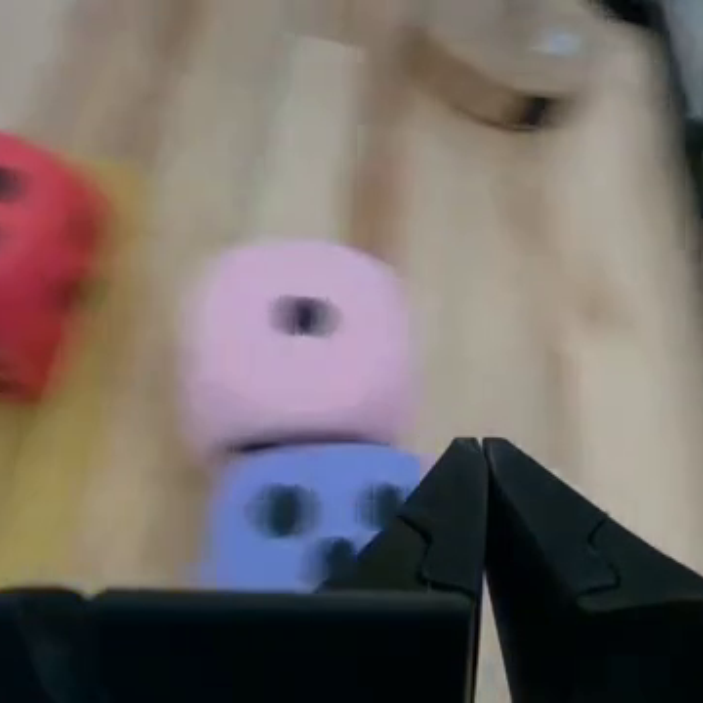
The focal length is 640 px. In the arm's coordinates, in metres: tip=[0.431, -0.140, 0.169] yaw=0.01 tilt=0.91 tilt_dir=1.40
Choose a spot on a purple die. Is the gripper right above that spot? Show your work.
Purple die: pixel (307, 512)
Spot straight below the gripper: (347, 613)
Offset right in the image ≈ -0.024 m
Offset up in the image ≈ 0.017 m
Image right, in the arm's axes = (cos(yaw), sin(yaw)) = (cos(0.01), sin(0.01)) = (1.000, 0.010)
Image up, in the arm's axes = (-sin(yaw), cos(yaw)) = (-0.010, 1.000)
Move = offset right × image right + offset up × image up = -0.024 × (1.000, 0.010) + 0.017 × (-0.010, 1.000) = (-0.024, 0.017) m
New position = tip + move = (0.431, -0.140) + (-0.024, 0.017) = (0.407, -0.123) m
Length of the move = √((-0.024)² + 0.017²) = 0.029 m
Lined up (within 0.02 m)? 0.029 ≥ 0.02, so no
